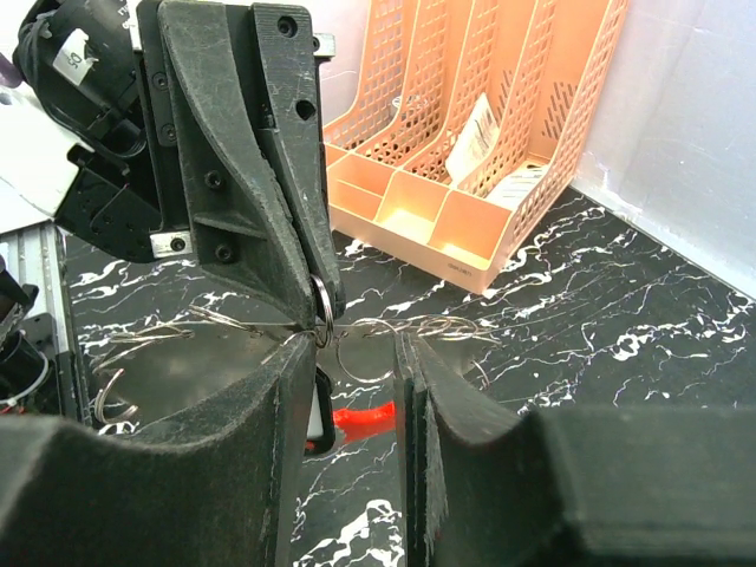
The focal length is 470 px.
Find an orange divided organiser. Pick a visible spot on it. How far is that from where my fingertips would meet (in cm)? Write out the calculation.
Where the fingertips would meet: at (353, 340), depth ≈ 14.9 cm
Orange divided organiser: at (536, 56), depth ≈ 61.4 cm
Ahead = object depth − fingertip depth = 61.4 − 14.9 = 46.5 cm
Right of the fingertips ≈ 21.9 cm
Down from the fingertips ≈ -32.6 cm
Distance = √(ahead² + right² + down²) = √(46.5² + 21.9² + (-32.6)²) = 60.9 cm
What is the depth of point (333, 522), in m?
0.385
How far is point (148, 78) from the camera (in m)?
0.169
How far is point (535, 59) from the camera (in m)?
0.614
